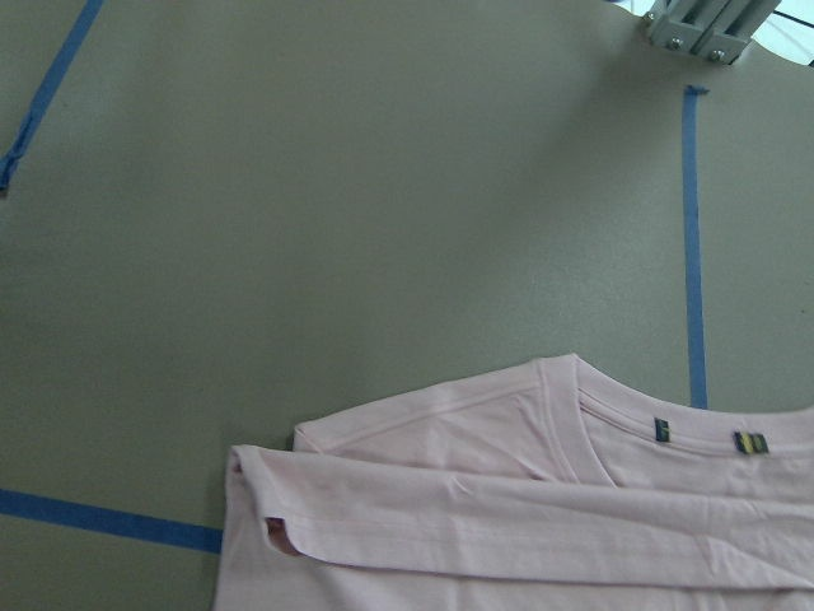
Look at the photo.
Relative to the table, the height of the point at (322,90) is 0.0 centimetres.
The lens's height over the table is 29.7 centimetres.
